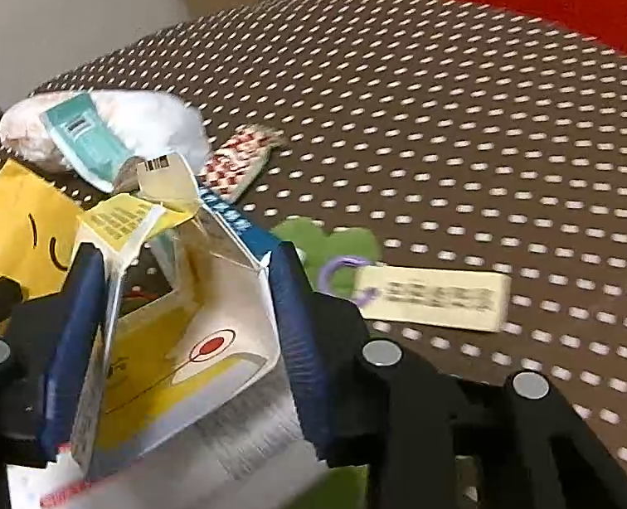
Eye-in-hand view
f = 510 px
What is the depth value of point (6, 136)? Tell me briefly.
In camera coordinates, point (6, 136) has a depth of 0.245 meters.
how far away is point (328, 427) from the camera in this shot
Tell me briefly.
The photo places point (328, 427) at a depth of 0.077 meters.
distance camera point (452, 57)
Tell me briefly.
Measured from the camera, point (452, 57) is 0.266 meters away.
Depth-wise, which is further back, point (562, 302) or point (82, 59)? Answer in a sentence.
Of point (562, 302) and point (82, 59), the camera is farther from point (82, 59).
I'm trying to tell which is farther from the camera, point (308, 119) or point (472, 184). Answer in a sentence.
Of the pair point (308, 119) and point (472, 184), the one farther out is point (308, 119).
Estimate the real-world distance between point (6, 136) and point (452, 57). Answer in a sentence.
In the real scene, point (6, 136) and point (452, 57) are separated by 0.259 meters, point to point.
